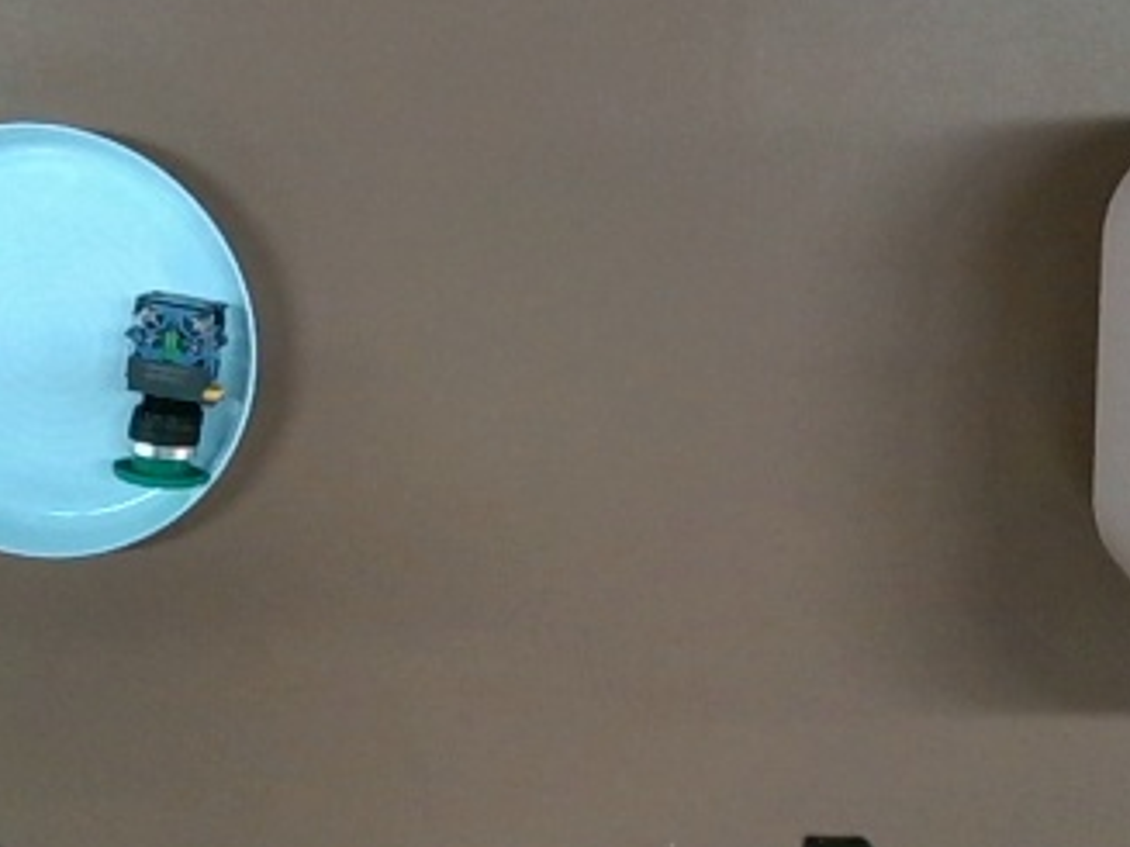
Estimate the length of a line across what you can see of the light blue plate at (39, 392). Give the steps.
Real span ≈ 18.4 cm
Opposite edges: (39, 126), (39, 554)
Span in pixels = 554 - 126 = 428 px
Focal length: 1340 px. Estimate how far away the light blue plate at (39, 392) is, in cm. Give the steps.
Distance from the camera = focal length · real span / span in pixels = 1340 · 18.4 / 428 = 57.6 cm
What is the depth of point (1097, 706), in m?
0.58
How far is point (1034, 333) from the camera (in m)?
0.56
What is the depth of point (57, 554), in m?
0.57
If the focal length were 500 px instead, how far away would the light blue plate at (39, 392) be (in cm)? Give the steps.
Distance from the camera = focal length · real span / span in pixels = 500 · 18.4 / 428 = 21.5 cm
